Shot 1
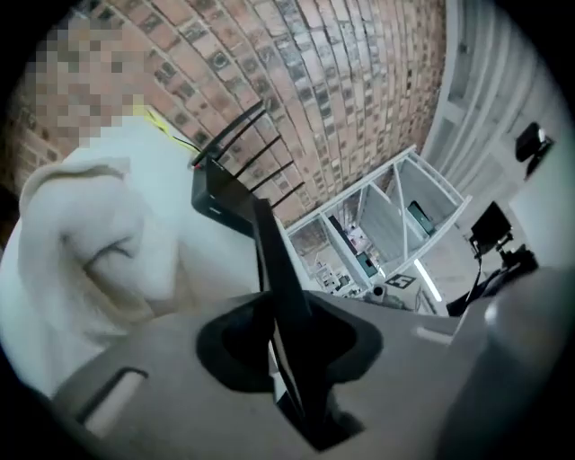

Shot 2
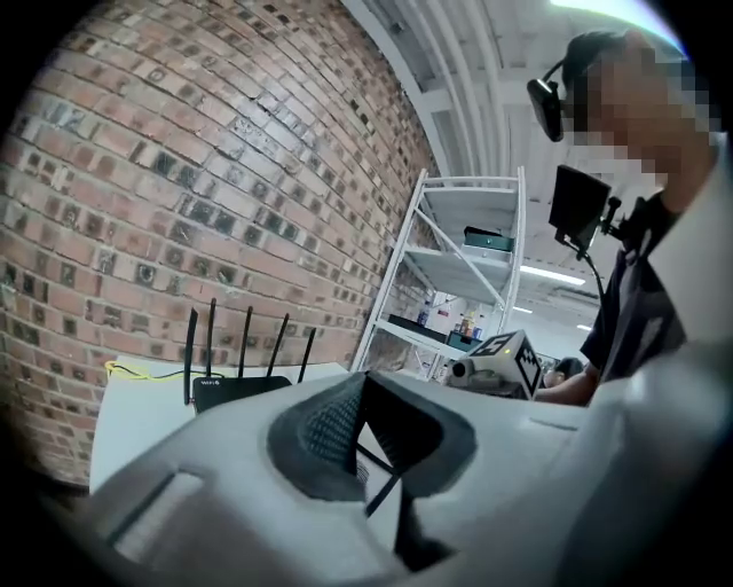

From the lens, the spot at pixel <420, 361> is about 63 inches away.
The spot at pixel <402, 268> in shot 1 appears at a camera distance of 23 inches.
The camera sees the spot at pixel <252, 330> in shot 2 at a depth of 19 inches.
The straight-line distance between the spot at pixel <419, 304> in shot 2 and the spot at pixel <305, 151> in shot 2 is 56 inches.
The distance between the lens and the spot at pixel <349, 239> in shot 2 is 28 inches.
